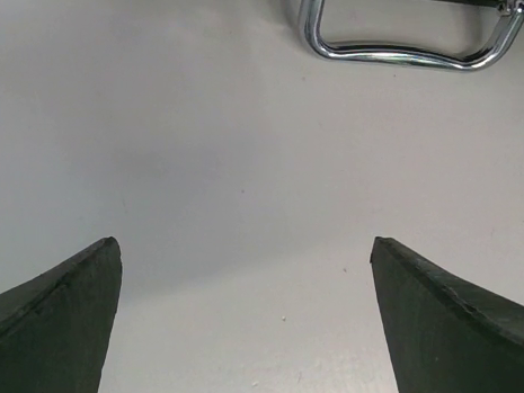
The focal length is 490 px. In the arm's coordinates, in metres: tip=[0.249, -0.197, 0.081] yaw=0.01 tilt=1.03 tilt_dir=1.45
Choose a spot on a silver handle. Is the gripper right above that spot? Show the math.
Silver handle: pixel (408, 56)
Spot straight below the gripper: (213, 252)
Offset right in the image ≈ 0.098 m
Offset up in the image ≈ 0.099 m
Image right, in the arm's axes = (cos(yaw), sin(yaw)) = (cos(0.01), sin(0.01)) = (1.000, 0.010)
Image up, in the arm's axes = (-sin(yaw), cos(yaw)) = (-0.010, 1.000)
Move = offset right * image right + offset up * image up = 0.098 * (1.000, 0.010) + 0.099 * (-0.010, 1.000) = (0.097, 0.100) m
Target = tip + move = (0.249, -0.197) + (0.097, 0.100) = (0.346, -0.097) m
Length of the move = sqrt(0.097^2 + 0.100^2) = 0.139 m
Lined up (within 0.02 m)? 0.139 >= 0.02, so no
